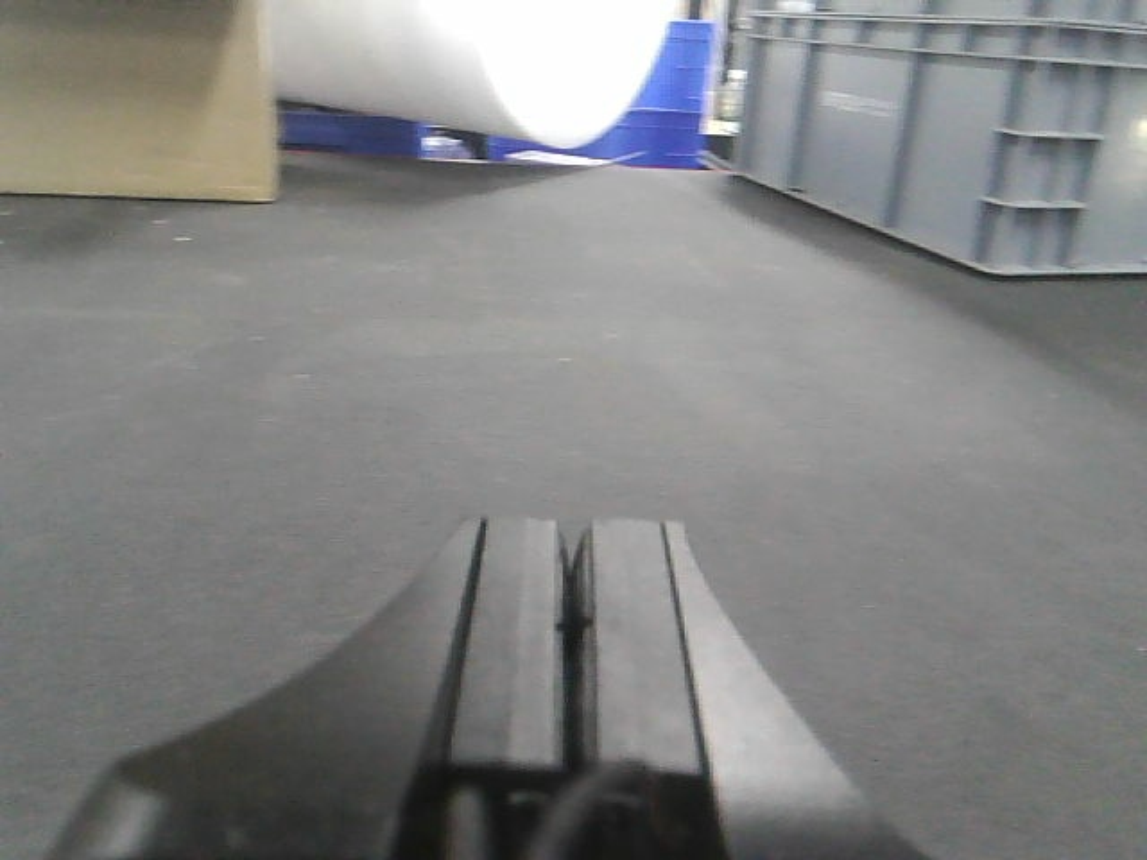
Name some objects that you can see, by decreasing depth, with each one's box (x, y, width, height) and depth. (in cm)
blue plastic crate: [487, 108, 216, 60]; 158.6 cm
blue plastic crate: [634, 20, 79, 91]; 155.6 cm
blue plastic crate: [280, 109, 147, 49]; 127.0 cm
white cylindrical roll: [269, 0, 408, 147]; 110.6 cm
cardboard box: [0, 0, 278, 201]; 90.1 cm
gray plastic crate: [735, 13, 412, 261]; 81.5 cm

